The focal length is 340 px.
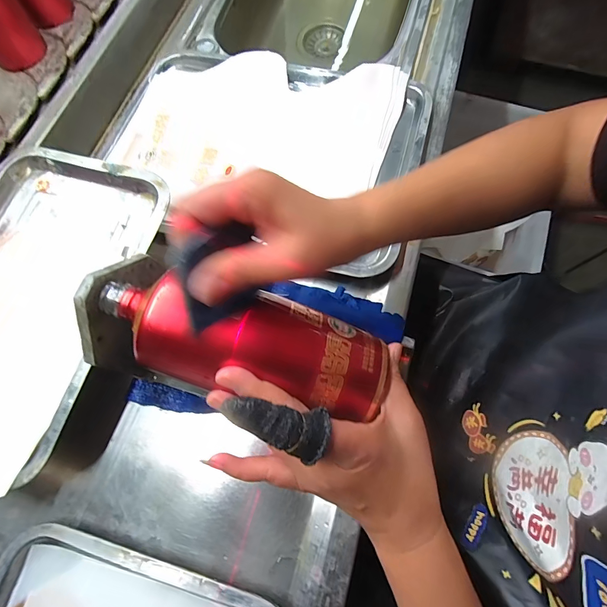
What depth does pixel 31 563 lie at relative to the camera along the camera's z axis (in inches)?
11.24

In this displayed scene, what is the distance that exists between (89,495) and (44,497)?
0.04m

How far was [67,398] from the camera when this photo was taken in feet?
0.92

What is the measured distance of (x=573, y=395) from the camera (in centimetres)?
22.1

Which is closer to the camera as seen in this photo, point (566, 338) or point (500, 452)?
point (566, 338)

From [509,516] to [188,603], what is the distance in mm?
252

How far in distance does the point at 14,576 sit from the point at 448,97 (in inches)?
26.43

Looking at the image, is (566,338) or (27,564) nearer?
(566,338)

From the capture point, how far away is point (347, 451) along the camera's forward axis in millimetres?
193

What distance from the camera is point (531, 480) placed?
0.771 feet

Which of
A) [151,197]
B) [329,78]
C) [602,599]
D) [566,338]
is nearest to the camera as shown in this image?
[602,599]

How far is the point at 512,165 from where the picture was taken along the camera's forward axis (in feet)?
0.84

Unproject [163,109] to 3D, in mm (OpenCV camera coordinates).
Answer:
(-186, -259, 450)

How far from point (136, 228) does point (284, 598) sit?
358 millimetres

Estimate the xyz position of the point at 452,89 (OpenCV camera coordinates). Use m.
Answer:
(0.193, -0.278, 0.440)

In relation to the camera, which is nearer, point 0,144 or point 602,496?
point 602,496

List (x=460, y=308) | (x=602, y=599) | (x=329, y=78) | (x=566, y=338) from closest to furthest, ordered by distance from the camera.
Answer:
(x=602, y=599) → (x=566, y=338) → (x=460, y=308) → (x=329, y=78)

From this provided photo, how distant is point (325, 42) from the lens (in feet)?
2.00

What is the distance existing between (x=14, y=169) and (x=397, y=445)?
1.550ft

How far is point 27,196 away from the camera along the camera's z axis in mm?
371

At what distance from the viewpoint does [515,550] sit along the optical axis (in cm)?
23.9

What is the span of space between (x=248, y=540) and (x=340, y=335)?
202 mm

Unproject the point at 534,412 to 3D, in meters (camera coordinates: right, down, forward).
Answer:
(0.167, 0.079, 0.245)
